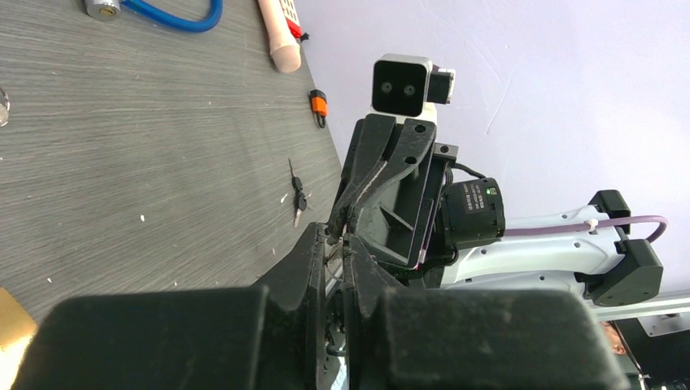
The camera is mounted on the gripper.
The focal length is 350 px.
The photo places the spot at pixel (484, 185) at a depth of 312 mm.
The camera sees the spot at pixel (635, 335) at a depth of 801 mm.
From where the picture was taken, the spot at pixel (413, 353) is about 34 mm away.
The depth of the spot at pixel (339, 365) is 513 mm.
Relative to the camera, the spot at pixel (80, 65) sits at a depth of 271 mm.
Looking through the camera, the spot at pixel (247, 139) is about 460 mm away.
